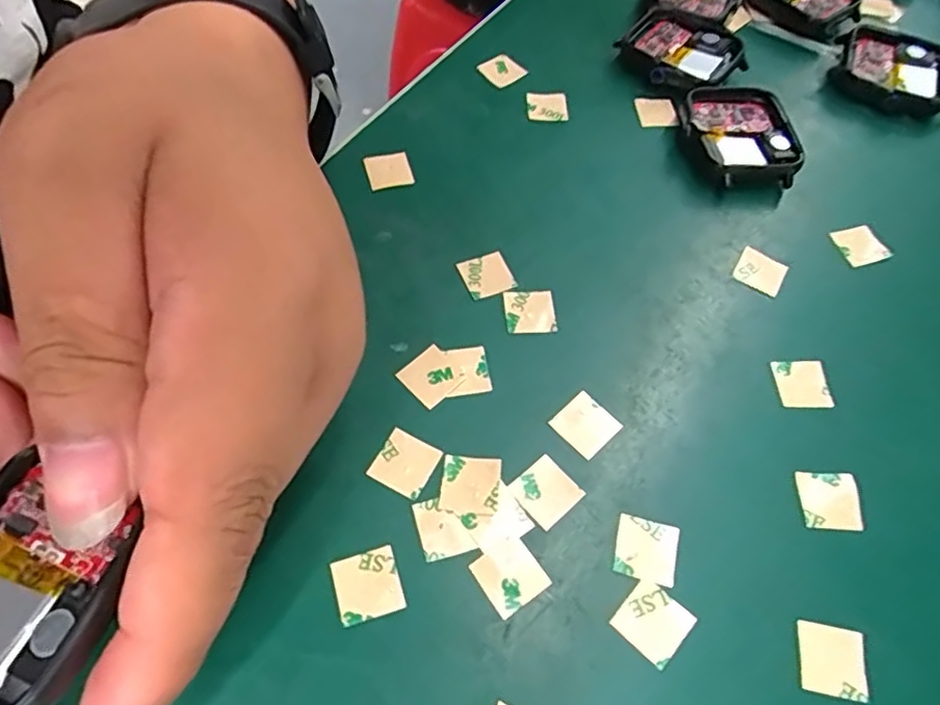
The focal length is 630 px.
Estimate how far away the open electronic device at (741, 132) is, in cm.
23.3
